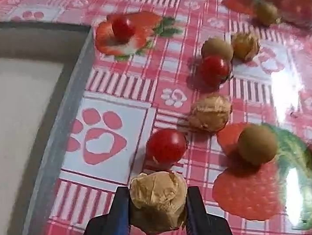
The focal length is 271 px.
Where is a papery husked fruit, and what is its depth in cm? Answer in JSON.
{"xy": [158, 202], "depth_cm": 10.5}
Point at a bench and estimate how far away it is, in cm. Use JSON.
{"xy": [309, 88], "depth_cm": 23.2}
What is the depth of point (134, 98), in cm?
20.4
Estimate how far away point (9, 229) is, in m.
0.133
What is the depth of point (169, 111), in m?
0.199
